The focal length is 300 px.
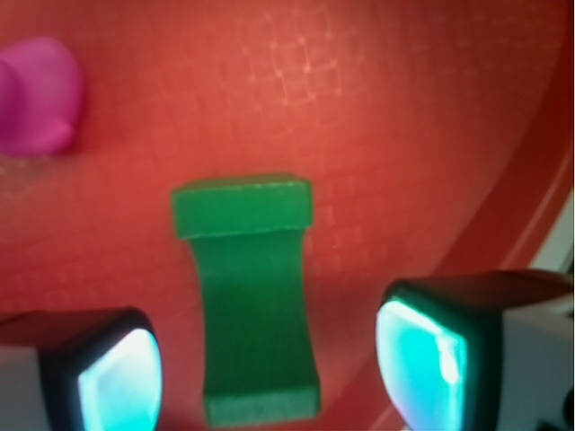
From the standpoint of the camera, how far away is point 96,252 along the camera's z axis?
114mm

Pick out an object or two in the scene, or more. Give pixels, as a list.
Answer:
- block (253, 309)
- duck (36, 99)

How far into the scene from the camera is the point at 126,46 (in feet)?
0.341

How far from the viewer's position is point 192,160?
0.113m

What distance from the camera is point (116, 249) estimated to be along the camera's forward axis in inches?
4.51

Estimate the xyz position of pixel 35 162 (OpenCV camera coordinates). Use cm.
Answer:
(-9.0, -2.2, 10.6)

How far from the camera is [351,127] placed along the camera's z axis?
11.6 cm

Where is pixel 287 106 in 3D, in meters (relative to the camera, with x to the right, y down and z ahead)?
(0.005, -0.044, 0.113)

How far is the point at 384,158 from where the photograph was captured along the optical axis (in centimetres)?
11.9

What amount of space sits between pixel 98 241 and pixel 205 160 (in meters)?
0.053

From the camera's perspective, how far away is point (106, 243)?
11.4cm

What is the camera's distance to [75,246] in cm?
11.3
